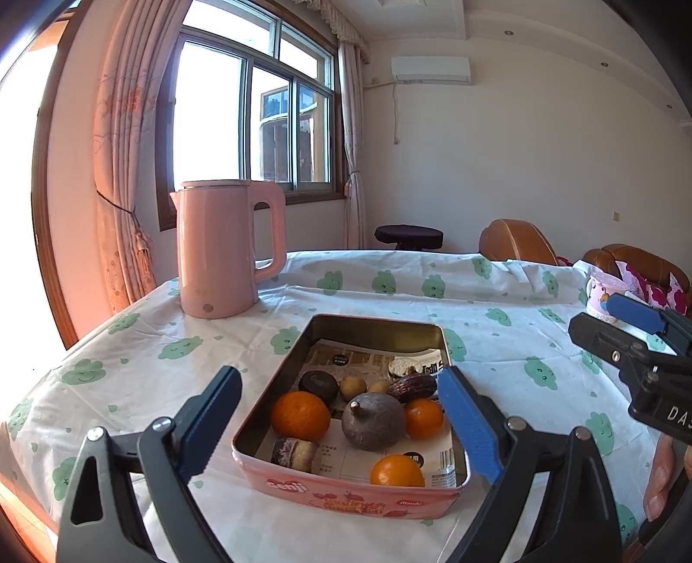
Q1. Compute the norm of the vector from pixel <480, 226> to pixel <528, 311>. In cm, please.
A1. ~218.4 cm

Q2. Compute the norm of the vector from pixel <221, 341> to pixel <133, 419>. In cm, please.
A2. ~15.9 cm

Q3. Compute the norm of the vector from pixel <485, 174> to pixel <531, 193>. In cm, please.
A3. ~48.9 cm

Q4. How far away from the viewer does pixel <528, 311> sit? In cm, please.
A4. ~39.2 cm

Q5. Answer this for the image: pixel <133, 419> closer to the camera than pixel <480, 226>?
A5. yes

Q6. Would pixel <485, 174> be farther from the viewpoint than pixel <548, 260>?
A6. yes

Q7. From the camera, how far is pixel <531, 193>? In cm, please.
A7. ~185.4 cm

